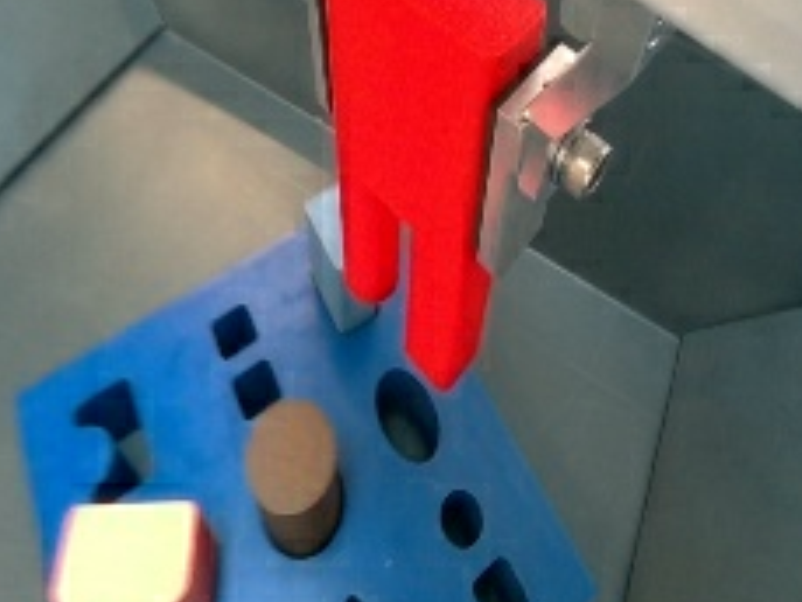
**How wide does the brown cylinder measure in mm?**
38

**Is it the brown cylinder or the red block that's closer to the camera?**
red block

